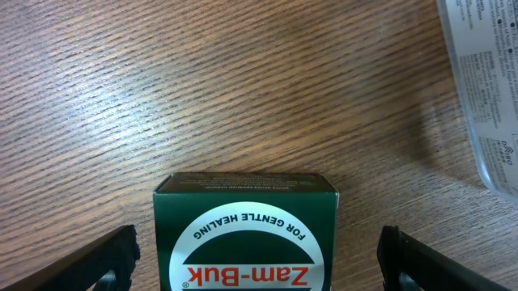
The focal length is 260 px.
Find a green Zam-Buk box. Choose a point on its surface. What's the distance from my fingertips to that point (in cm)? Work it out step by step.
Where the fingertips would meet: at (257, 238), depth: about 9.5 cm
Green Zam-Buk box: at (245, 225), depth: about 9.1 cm
Ahead = object depth - fingertip depth = 9.1 - 9.5 = -0.4 cm
Right of the fingertips: about -0.4 cm
Down from the fingertips: about -0.6 cm
Distance = sqrt(ahead^2 + right^2 + down^2) = sqrt((-0.4)^2 + (-0.4)^2 + (-0.6)^2) = 0.8 cm
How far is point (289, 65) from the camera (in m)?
0.11
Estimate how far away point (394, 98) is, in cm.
10.8
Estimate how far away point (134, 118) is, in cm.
11.0
